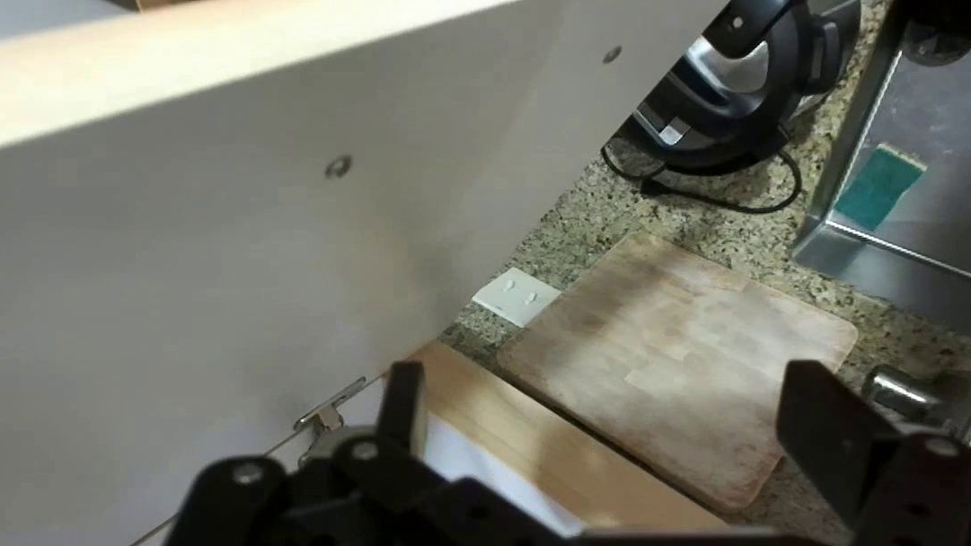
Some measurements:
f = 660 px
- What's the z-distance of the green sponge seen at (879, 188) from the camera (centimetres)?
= 97.5
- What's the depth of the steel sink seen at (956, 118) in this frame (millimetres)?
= 875
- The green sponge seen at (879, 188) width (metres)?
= 0.072
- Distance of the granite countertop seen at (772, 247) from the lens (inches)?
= 38.5
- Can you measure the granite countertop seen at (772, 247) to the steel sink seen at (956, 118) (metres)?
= 0.275
